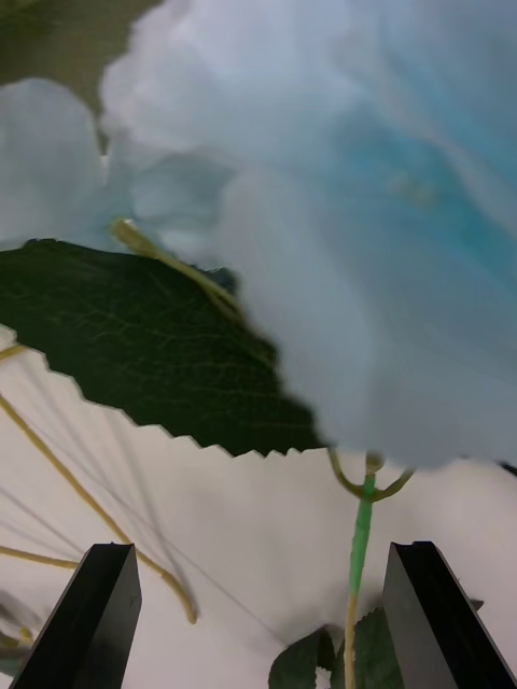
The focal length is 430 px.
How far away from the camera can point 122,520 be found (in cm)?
20.1

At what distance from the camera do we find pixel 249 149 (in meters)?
0.121

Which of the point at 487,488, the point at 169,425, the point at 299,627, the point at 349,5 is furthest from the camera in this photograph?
the point at 299,627

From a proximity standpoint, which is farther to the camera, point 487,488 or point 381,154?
point 487,488

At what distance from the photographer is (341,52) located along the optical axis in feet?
0.363

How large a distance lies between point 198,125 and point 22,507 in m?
0.202

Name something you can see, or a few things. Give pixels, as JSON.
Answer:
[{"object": "blue flowers", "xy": [355, 204]}]

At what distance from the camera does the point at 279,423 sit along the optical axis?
8.5 cm

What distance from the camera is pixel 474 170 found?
0.113m

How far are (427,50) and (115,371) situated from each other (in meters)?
0.111

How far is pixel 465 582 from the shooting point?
169 mm

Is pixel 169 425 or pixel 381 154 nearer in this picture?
pixel 169 425

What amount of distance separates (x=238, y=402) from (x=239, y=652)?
0.207 metres

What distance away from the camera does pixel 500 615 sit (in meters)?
0.171

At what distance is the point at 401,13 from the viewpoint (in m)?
0.105

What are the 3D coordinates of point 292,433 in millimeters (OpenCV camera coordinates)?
(8, 18, 87)

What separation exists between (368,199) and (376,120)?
0.068ft

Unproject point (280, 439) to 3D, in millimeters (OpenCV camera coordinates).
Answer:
(5, 19, 84)
